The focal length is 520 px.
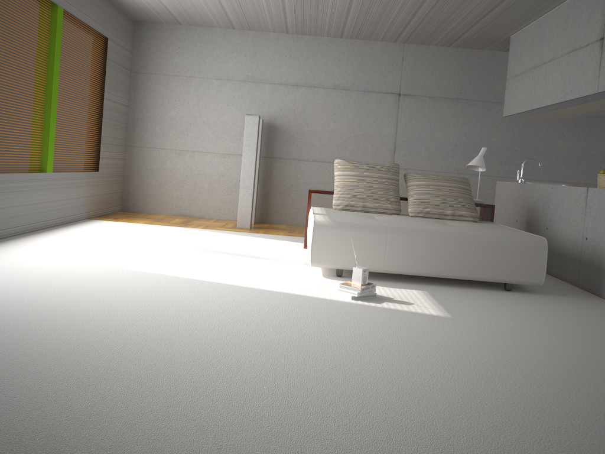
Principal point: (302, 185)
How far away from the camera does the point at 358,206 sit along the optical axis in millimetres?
5941

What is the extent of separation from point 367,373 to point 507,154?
698 cm

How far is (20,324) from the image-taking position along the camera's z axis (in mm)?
2833

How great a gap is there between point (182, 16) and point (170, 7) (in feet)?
1.33

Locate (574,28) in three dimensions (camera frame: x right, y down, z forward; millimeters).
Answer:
(3024, -1739, 5805)

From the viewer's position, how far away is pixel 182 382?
7.43 ft

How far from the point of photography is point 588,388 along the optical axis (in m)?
2.60

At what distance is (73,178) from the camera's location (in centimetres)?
679

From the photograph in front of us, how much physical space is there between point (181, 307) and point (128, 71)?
19.9 ft

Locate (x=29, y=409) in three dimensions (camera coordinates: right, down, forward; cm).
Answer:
(-101, 83, 193)

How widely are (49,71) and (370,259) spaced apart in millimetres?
4271

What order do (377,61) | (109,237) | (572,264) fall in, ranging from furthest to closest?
1. (377,61)
2. (109,237)
3. (572,264)

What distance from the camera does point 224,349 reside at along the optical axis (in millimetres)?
2705

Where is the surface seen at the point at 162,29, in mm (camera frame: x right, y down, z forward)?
(-2302, -2558, 8603)

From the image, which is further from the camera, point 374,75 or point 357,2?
point 374,75

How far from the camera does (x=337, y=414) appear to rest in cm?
209

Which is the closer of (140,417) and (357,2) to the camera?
(140,417)

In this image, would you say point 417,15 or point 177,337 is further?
point 417,15

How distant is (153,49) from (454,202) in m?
5.54

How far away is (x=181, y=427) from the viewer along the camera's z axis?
6.21 feet

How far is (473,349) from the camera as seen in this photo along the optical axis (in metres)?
3.05

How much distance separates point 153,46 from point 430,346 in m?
7.19

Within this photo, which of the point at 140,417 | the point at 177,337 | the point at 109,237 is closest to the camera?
the point at 140,417
